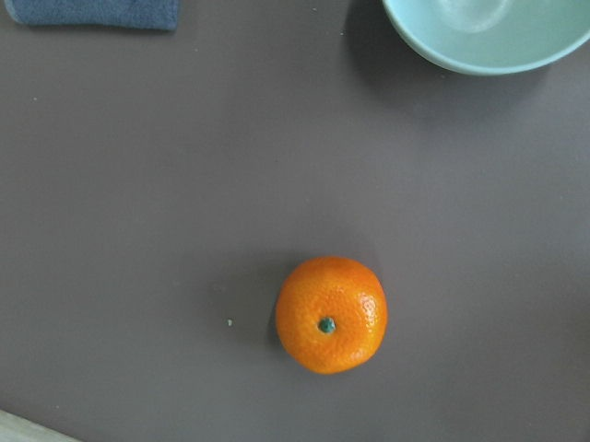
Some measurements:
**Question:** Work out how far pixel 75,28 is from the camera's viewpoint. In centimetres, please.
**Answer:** Around 30.7 cm.

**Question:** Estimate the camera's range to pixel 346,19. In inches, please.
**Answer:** Around 11.3 in.

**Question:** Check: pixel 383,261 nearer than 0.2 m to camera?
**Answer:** No.

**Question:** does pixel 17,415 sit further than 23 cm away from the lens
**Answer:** Yes.

